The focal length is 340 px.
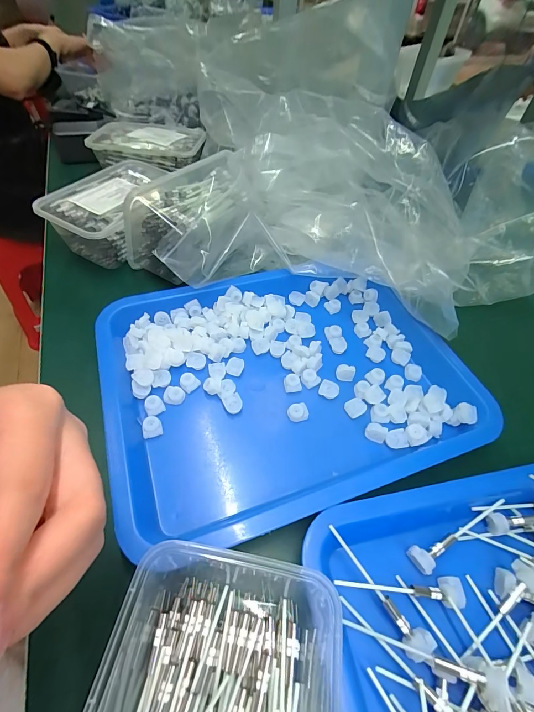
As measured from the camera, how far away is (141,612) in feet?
0.69

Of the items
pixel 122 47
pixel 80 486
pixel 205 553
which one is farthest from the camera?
pixel 122 47

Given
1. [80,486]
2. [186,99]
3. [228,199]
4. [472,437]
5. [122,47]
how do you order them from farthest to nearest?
[186,99] > [122,47] > [228,199] > [472,437] > [80,486]

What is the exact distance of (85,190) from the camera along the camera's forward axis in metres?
0.44

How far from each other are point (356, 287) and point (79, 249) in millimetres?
357

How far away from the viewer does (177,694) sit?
0.626 ft

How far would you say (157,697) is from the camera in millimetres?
187

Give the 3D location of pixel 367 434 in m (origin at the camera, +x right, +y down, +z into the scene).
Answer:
(0.091, 0.071, 0.307)

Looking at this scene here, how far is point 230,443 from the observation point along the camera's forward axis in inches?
11.86

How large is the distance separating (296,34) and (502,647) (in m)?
0.69

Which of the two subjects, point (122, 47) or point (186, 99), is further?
point (186, 99)

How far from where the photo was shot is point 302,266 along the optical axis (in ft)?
1.35

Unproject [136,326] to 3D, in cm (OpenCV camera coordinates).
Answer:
(-13.2, -3.0, 34.3)

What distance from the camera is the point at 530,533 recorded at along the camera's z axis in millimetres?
263

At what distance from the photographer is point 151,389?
321mm

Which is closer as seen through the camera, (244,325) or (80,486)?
(80,486)

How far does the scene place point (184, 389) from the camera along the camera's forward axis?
0.32 m

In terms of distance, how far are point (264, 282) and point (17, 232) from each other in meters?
0.86

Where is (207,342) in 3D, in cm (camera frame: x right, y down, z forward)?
(-6.3, -1.4, 35.4)

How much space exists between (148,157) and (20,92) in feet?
1.37

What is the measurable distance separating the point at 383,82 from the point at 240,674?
59.1 cm

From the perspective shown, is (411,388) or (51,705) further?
(411,388)
